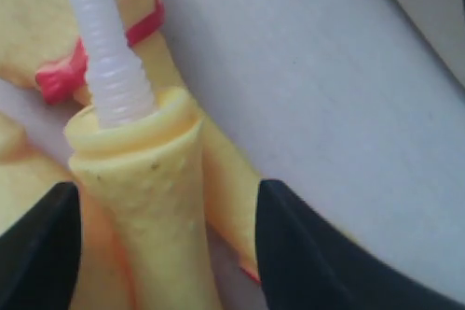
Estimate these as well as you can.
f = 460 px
- the white ribbed tube at <123, 97> distance (gripper tips): 33 millimeters
